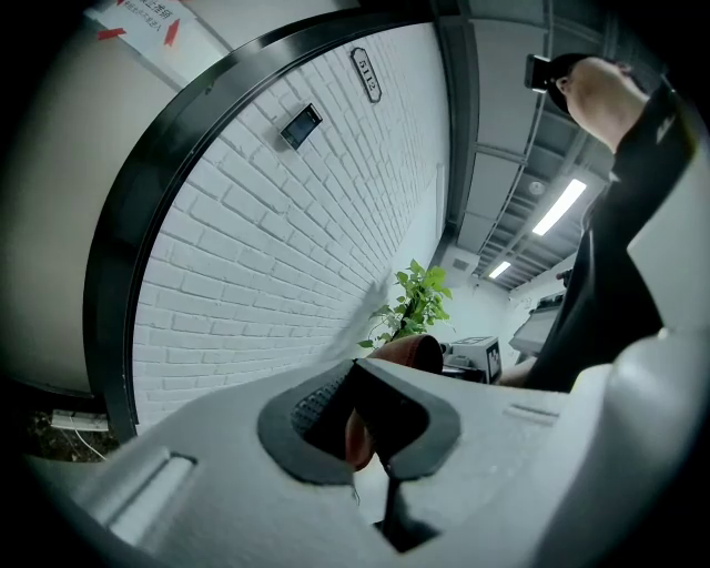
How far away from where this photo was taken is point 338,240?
0.765m

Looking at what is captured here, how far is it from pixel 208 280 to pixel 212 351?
26.0 centimetres

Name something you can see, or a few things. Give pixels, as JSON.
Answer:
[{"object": "person", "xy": [646, 166]}, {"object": "cloth", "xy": [413, 353]}]

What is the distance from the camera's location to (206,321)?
399 millimetres

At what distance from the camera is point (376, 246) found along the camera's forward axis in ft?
3.620

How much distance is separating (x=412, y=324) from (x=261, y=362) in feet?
3.389

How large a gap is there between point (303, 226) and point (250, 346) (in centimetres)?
50.8

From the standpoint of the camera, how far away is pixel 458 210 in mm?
2920

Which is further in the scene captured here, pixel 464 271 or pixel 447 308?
pixel 447 308

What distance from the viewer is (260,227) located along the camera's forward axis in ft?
1.462

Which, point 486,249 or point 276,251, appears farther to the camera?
point 486,249

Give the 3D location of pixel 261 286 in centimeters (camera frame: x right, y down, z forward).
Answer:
(-32.2, 1.7, 52.7)

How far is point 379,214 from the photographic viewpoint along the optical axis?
38.45 inches

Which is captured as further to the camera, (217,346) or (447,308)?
(447,308)

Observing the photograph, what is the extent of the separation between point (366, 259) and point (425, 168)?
3.565 ft

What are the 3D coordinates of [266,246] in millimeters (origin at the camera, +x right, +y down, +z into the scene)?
(-282, -111, 489)

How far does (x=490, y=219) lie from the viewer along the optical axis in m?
2.247

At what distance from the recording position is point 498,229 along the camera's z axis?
2.741 meters
